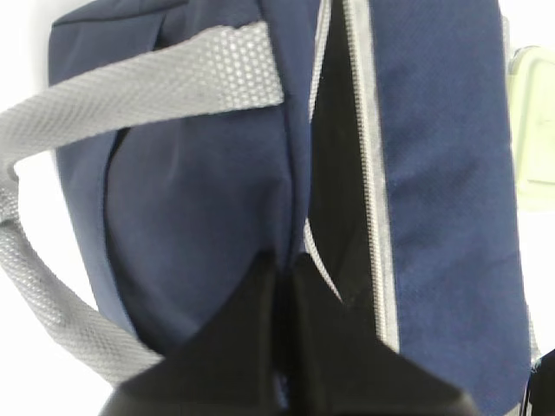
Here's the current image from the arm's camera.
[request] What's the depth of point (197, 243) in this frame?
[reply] Roughly 130 millimetres.
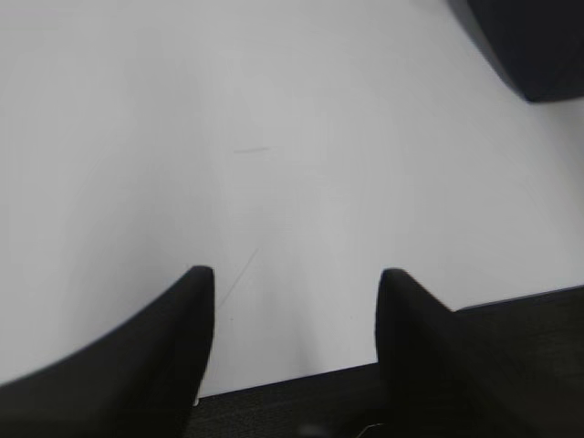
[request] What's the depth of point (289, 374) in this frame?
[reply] Roughly 300 millimetres.
